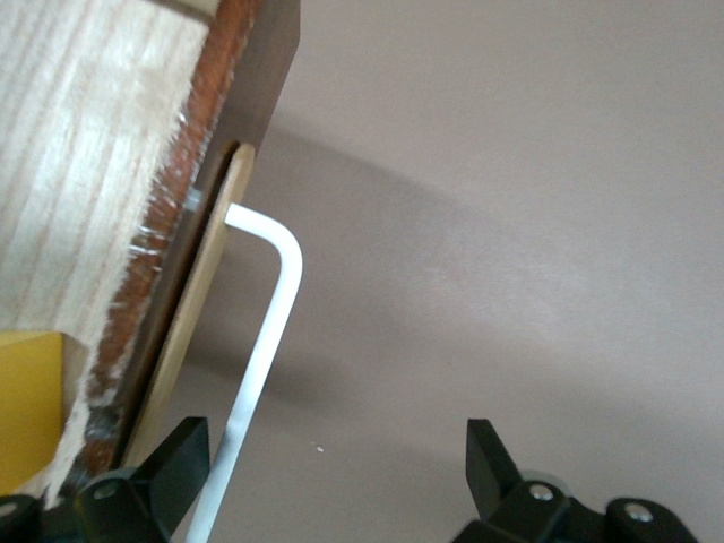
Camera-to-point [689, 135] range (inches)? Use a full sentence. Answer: The range from the camera to point [689, 135] is 12.6 in.
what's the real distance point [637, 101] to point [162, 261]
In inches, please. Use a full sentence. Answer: Point [162, 261] lies at a distance from point [637, 101] of about 13.6 in.
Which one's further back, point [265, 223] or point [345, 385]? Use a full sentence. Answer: For point [265, 223] versus point [345, 385], the deeper object is point [345, 385].
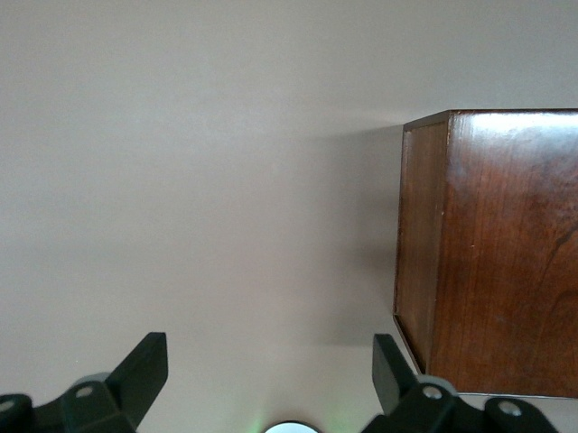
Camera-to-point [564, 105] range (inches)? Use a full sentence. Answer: The range from the camera to point [564, 105] is 21.8 in.
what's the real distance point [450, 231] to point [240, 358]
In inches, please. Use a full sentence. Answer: Point [240, 358] lies at a distance from point [450, 231] of about 18.6 in.
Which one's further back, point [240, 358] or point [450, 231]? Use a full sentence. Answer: For point [240, 358] versus point [450, 231], the deeper object is point [240, 358].
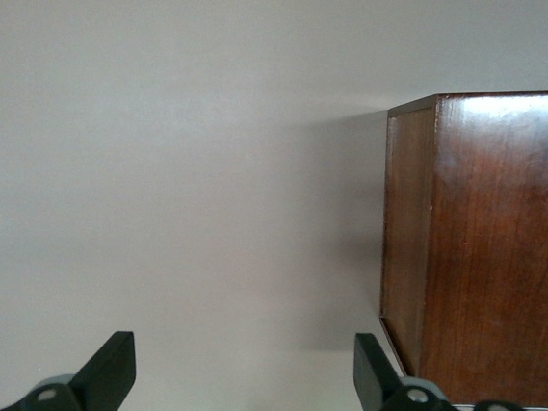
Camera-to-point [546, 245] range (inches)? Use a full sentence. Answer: The range from the camera to point [546, 245] is 15.0 in.
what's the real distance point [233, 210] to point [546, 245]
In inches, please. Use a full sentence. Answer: Point [546, 245] lies at a distance from point [233, 210] of about 16.4 in.
